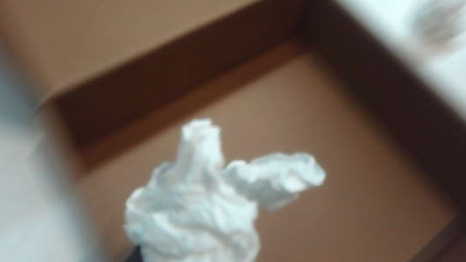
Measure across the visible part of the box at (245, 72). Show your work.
Actual size ≈ 21.2 cm
Endpoints: (67, 155), (355, 23)
Size in the image = √((355 − 67)² + (155 − 23)²) = 317 px
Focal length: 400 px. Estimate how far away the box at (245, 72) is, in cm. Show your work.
Depth = focal length × actual size ÷ size in the image = 400 × 21.2 ÷ 317 = 26.8 cm
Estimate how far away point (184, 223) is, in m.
0.10
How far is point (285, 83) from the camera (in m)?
0.31
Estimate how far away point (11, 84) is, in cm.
28.9
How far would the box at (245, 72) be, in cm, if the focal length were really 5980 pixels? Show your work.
Depth = focal length × actual size ÷ size in the image = 5980 × 21.2 ÷ 317 = 399.9 cm
